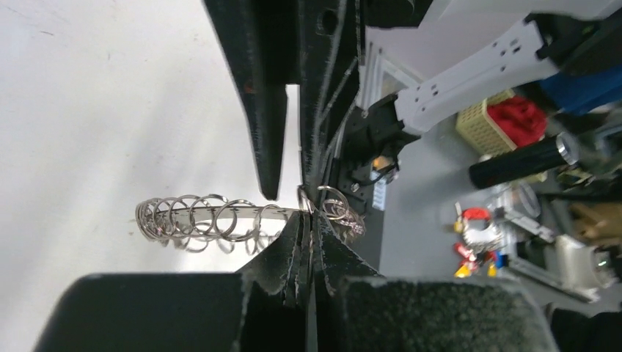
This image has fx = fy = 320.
the black cylinder - width ... 2.5 in
less depth (the black cylinder vs the red cloth) ... The black cylinder
straight-line distance the red cloth near (517, 115) to the yellow basket near (478, 128) ... 6.7 in
